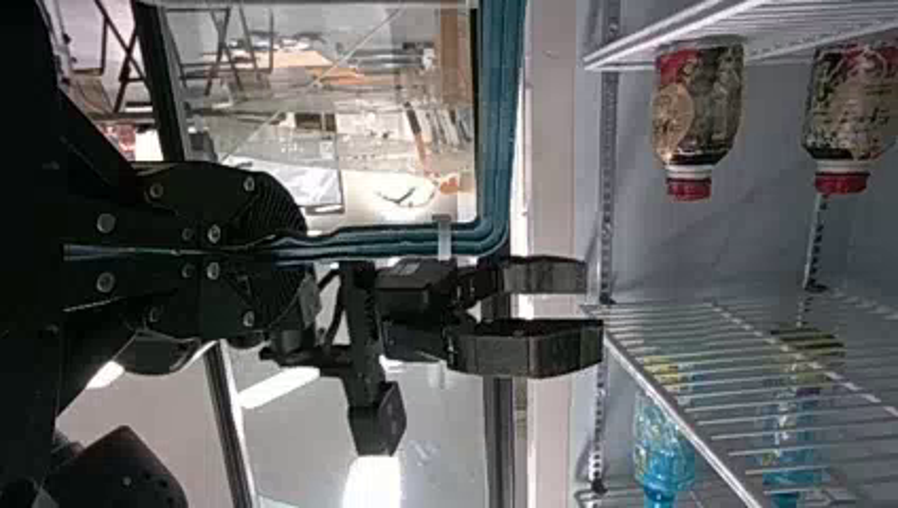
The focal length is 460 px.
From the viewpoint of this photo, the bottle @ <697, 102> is 378 mm away.
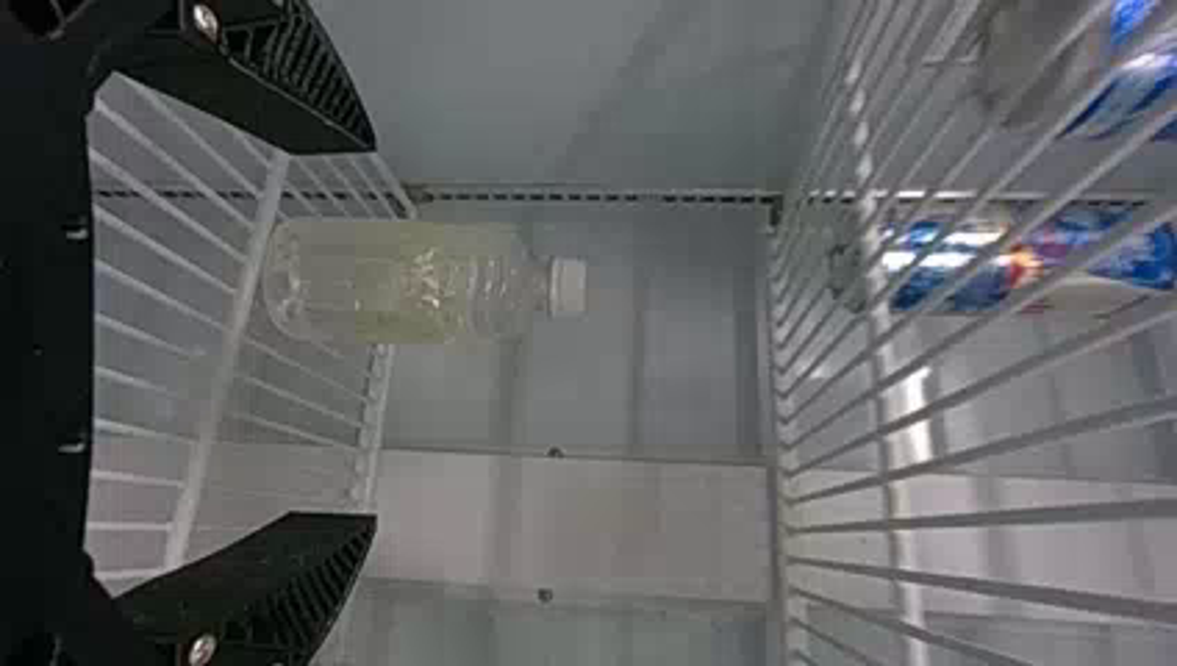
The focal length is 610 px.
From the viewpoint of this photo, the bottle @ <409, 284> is 280 mm away.
